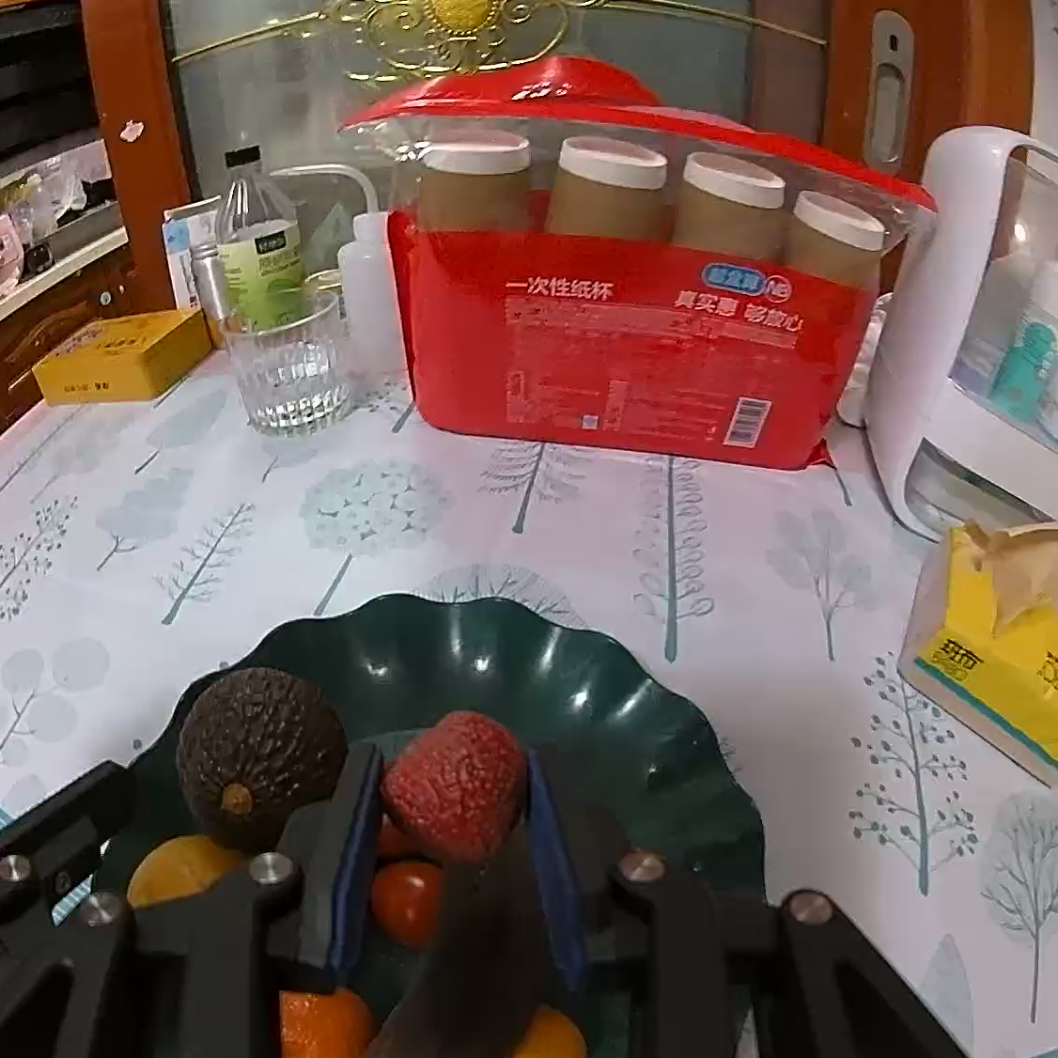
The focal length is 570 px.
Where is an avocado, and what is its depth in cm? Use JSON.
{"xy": [260, 757], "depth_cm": 16.0}
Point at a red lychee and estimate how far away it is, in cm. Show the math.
Pixel: (456, 785)
Opposite edges: (407, 841), (513, 735)
Apparent span = √((513 − 407)² + (841 − 735)²) = 150 px
True span ≈ 3.0 cm
Depth = focal length × true span ÷ apparent span = 570 × 3.0 ÷ 150 = 11.4 cm
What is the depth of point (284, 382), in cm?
35.6
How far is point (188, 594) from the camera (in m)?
0.29
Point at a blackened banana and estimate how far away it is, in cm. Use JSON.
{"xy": [451, 1016], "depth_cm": 11.9}
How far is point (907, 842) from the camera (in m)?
0.18
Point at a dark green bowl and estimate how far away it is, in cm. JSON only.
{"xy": [573, 668], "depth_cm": 22.5}
